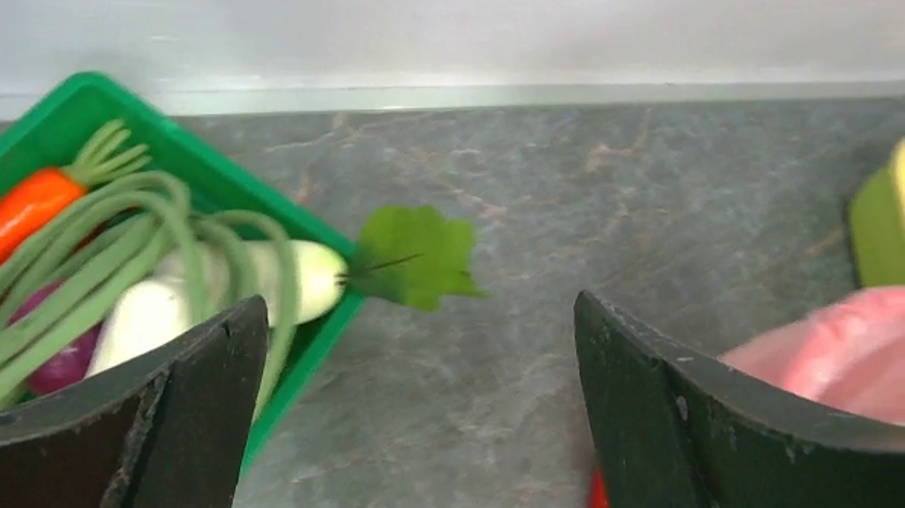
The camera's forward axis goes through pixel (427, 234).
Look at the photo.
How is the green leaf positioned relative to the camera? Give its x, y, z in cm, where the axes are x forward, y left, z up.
(35.9, 1.1, -1.7)
